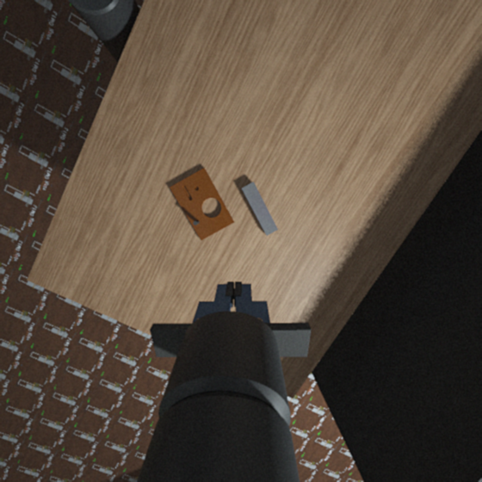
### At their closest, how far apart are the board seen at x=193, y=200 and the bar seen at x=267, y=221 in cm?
4.0

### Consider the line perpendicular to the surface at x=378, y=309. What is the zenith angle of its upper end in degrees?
90

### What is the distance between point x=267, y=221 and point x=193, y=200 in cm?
13.9

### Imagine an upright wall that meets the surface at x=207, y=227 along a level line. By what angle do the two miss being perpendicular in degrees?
0

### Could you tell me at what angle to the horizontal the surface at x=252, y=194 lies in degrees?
1

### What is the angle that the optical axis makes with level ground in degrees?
79

